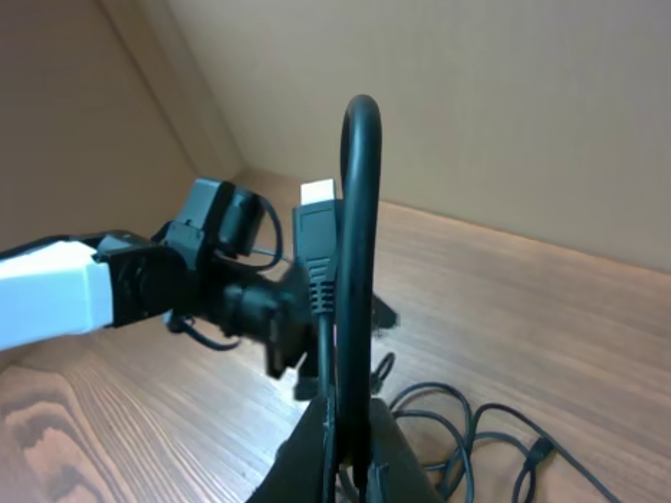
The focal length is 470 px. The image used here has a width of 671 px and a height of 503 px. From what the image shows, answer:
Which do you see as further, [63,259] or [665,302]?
[665,302]

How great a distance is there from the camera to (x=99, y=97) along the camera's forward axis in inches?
32.87

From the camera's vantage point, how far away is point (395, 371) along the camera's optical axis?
0.582m

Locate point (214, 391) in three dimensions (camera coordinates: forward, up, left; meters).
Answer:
(0.647, -0.193, 0.165)

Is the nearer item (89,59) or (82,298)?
(82,298)

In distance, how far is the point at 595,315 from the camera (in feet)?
1.806

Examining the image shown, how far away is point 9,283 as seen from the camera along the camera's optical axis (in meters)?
0.298

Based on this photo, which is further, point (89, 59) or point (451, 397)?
point (89, 59)

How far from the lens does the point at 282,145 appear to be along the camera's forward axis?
3.053 feet

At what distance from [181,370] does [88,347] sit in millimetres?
214

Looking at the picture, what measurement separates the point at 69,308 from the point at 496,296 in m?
0.493

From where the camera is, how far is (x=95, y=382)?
729mm

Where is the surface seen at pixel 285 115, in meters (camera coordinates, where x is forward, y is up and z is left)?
(0.850, 0.247, 0.091)

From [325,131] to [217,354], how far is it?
409 millimetres

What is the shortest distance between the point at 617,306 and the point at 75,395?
2.540ft

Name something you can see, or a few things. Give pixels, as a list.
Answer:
- held cable (361,207)
- plug (313,250)

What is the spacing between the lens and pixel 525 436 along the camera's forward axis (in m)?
0.480

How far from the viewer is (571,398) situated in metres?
0.491
